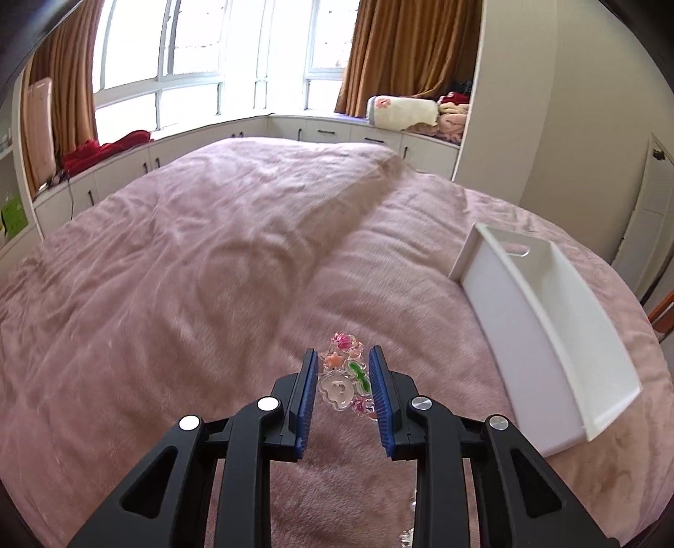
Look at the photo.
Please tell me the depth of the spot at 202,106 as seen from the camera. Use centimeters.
163.3cm

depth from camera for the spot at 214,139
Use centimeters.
132.6cm

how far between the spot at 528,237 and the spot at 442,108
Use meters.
1.488m

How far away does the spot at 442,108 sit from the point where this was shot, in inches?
49.8in

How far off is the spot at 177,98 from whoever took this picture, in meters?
1.349m

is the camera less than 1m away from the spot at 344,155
Yes

